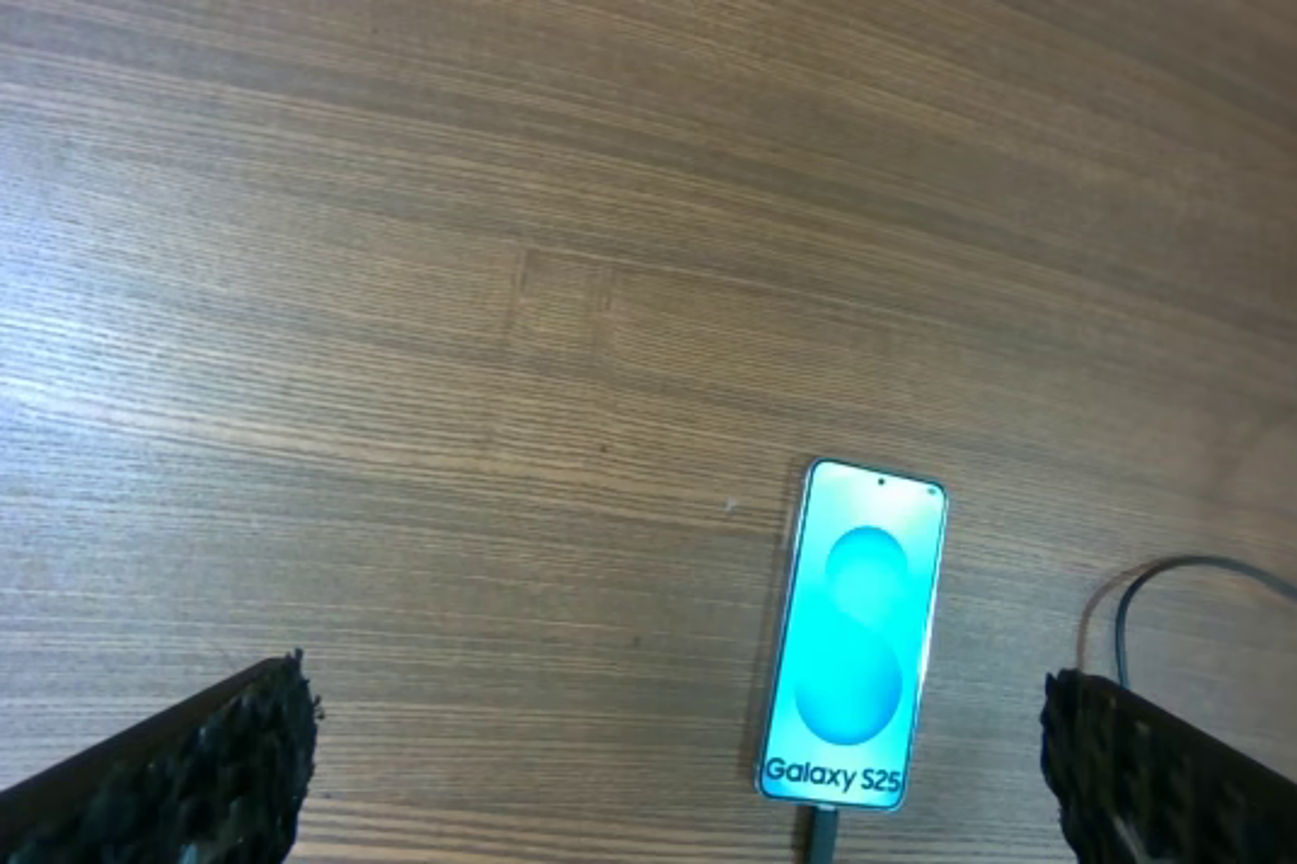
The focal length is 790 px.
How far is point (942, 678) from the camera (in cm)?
36.3
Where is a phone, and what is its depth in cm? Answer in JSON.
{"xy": [874, 511], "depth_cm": 35.1}
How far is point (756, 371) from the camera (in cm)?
35.0
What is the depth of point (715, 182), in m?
0.35
